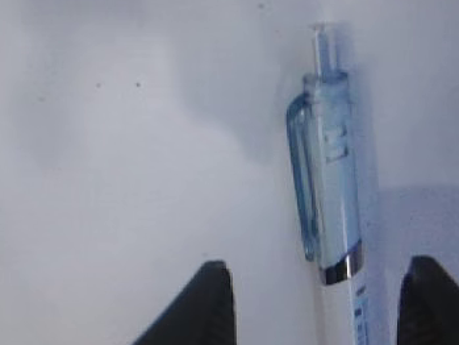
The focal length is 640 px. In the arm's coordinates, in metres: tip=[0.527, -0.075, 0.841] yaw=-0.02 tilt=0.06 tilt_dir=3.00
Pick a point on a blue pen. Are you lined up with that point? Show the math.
Blue pen: pixel (333, 254)
Where the gripper would land: (317, 189)
Gap right in the image ~ 0.004 m
Gap up in the image ~ -0.017 m
Image right, in the arm's axes = (cos(yaw), sin(yaw)) = (cos(-0.02), sin(-0.02)) = (1.000, -0.020)
Image up, in the arm's axes = (-sin(yaw), cos(yaw)) = (0.020, 1.000)
Move = gap right * image right + gap up * image up = 0.004 * (1.000, -0.020) + (-0.017) * (0.020, 1.000) = (0.004, -0.017) m
New position = tip + move = (0.527, -0.075) + (0.004, -0.017) = (0.531, -0.092) m
Length of the move = sqrt(0.004**2 + (-0.017)**2) = 0.017 m
Lined up (within 0.02 m)? 0.017 < 0.02, so yes
